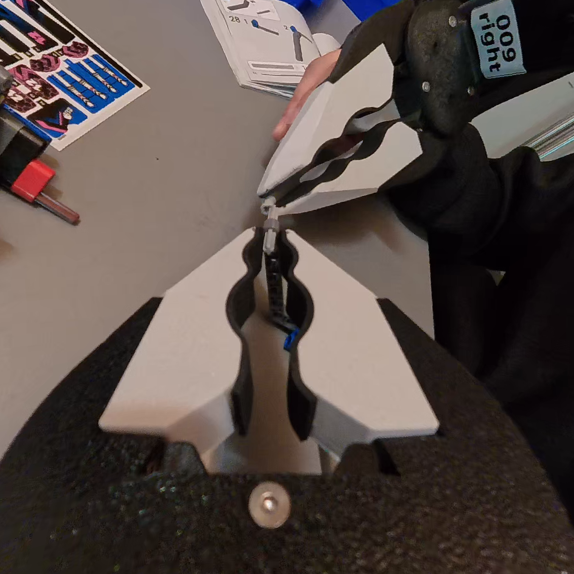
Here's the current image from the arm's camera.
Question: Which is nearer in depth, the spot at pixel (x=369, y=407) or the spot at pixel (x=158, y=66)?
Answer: The spot at pixel (x=369, y=407)

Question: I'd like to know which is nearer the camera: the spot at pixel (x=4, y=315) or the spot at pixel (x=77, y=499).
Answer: The spot at pixel (x=77, y=499)

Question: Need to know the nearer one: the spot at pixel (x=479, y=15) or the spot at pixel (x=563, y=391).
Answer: The spot at pixel (x=479, y=15)

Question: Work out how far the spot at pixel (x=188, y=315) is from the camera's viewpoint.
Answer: About 90 mm

